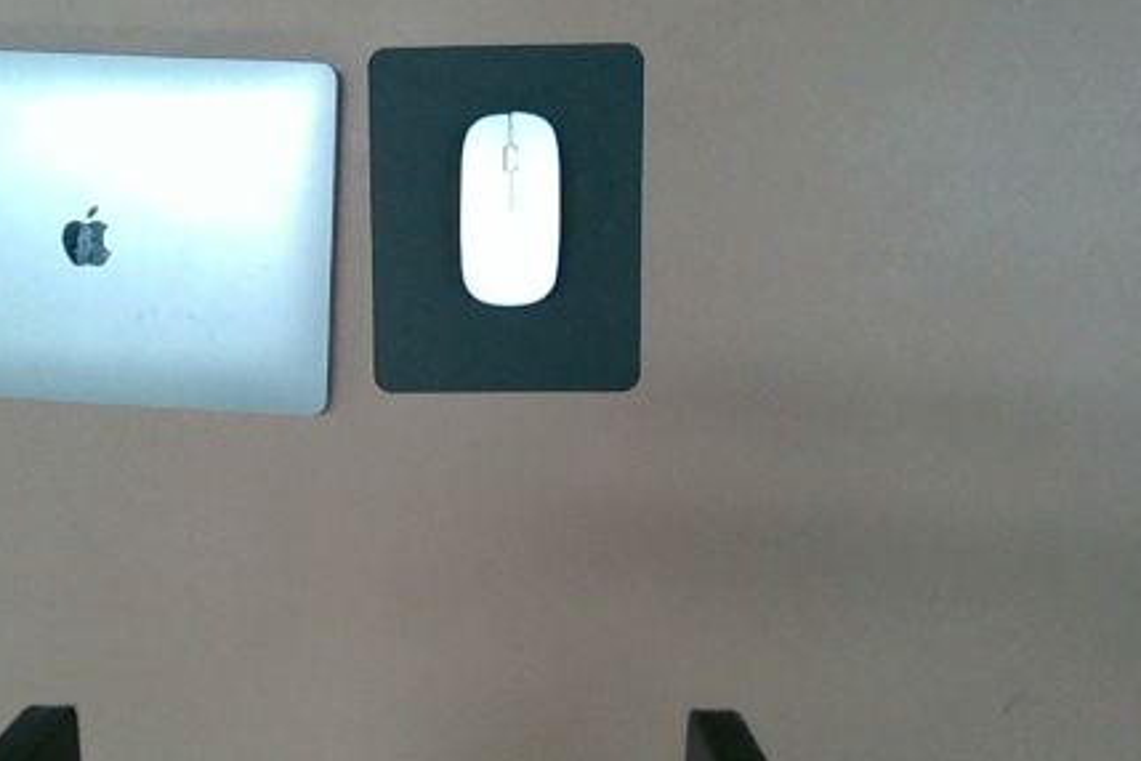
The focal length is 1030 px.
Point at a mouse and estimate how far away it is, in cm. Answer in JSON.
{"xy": [511, 174], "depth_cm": 61.4}
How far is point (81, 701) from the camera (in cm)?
68.0
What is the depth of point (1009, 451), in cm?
63.9
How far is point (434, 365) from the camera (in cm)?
64.2
